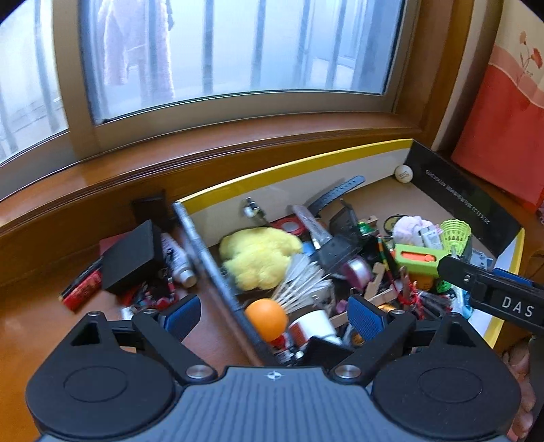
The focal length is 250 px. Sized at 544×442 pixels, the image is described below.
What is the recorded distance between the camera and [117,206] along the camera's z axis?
30.0 centimetres

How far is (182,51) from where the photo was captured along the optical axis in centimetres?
39.2

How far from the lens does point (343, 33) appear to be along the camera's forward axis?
1.655 ft

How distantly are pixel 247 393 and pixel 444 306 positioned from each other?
280 millimetres

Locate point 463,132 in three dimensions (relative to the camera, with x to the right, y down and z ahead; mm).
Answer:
(571, -317, 572)

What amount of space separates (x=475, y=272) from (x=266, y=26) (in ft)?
1.956

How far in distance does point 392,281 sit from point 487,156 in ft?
2.193

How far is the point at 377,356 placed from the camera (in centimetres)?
6.6

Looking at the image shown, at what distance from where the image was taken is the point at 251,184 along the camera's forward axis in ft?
1.010

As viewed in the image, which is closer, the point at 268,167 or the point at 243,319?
the point at 243,319

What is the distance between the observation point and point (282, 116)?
0.455 meters

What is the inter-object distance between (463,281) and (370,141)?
40.3cm

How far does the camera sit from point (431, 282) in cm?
27.1

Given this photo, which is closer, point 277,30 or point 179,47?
point 179,47

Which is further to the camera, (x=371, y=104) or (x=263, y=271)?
(x=371, y=104)

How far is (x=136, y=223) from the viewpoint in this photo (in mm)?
334

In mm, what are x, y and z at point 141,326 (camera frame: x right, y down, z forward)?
(-53, 36, 85)

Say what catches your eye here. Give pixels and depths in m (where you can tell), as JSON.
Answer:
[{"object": "black block", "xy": [131, 255], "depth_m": 0.259}, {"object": "yellow plush", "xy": [258, 255], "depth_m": 0.267}, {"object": "feather shuttlecock", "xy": [303, 286], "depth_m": 0.260}, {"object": "green-and-orange case", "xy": [418, 260], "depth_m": 0.270}, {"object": "window sill", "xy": [238, 150]}, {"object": "red packet", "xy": [82, 289], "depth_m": 0.252}]
